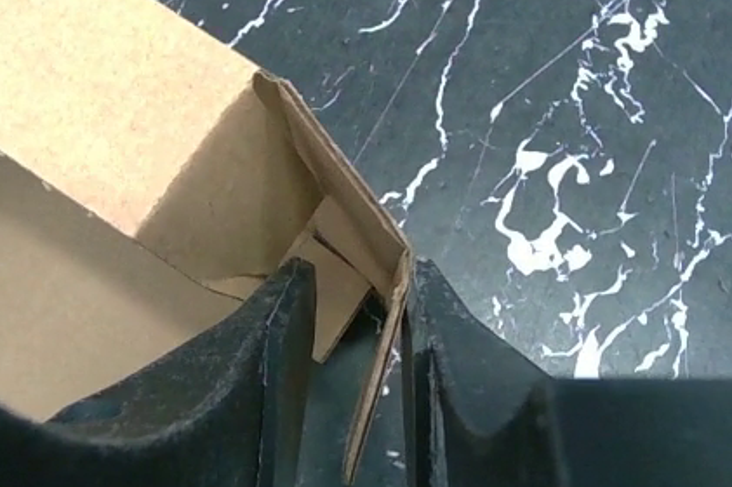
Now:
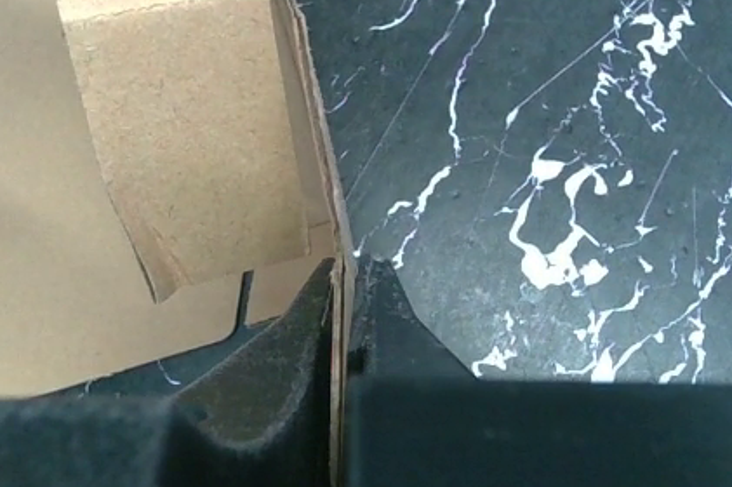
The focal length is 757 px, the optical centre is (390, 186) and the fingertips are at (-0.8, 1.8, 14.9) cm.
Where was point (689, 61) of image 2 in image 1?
[664, 57]
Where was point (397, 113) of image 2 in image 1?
[385, 109]
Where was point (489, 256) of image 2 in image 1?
[476, 243]
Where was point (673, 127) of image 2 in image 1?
[651, 119]
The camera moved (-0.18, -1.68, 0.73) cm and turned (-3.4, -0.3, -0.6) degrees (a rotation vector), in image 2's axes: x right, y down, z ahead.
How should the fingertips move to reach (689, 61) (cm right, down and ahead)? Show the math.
Match in image 1: (664, 57)
Lens distortion: small
Corrected for the turn = (664, 57) rotated by (3.4, 0.3, 0.6) degrees = (673, 13)
Disparity in y = 13 − 61 = -48 px
Pixels from centre = 13 − 186 = -173 px
Depth = (focal length × move down − pixels from centre × move ahead) / disparity = (757 × (-1.68) − (-173) × 0.73) / (-48) = (-1271.76 − (-126.29)) / (-48) = -1145.47 / (-48) = 23.9 cm
Right of the camera = (x − centre x) × depth / focal length = (689 − 390) × 23.9 / 757 = 9.4 cm
Down from the camera = (y − centre y) × depth / focal length = (61 − 186) × 23.9 / 757 = -3.9 cm
Offset = (right, down, depth) − fingertips = (9.4, -3.9, 23.9) − (-0.8, 1.8, 14.9) = (10.2, -5.7, 9.0) cm
Between the fingers? no
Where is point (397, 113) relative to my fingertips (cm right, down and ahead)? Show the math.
Match in image 1: (385, 109)
Lens distortion: small
Corrected for the turn = (385, 109) rotated by (3.4, 0.3, 0.6) degrees = (390, 63)
Disparity in y = 63 − 113 = -50 px
Pixels from centre = 63 − 186 = -123 px
Depth = (focal length × move down − pixels from centre × move ahead) / disparity = (757 × (-1.68) − (-123) × 0.73) / (-50) = (-1271.76 − (-89.79)) / (-50) = -1181.97 / (-50) = 23.6 cm
Right of the camera = (x − centre x) × depth / focal length = (397 − 390) × 23.6 / 757 = 0.2 cm
Down from the camera = (y − centre y) × depth / focal length = (113 − 186) × 23.6 / 757 = -2.3 cm
Offset = (right, down, depth) − fingertips = (0.2, -2.3, 23.6) − (-0.8, 1.8, 14.9) = (1.0, -4.1, 8.7) cm
Between the fingers? no
